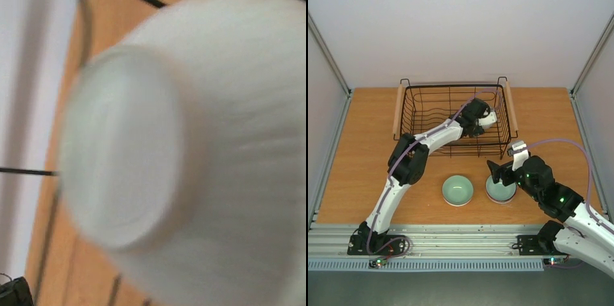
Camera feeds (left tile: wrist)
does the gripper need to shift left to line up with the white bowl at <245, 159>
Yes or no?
no
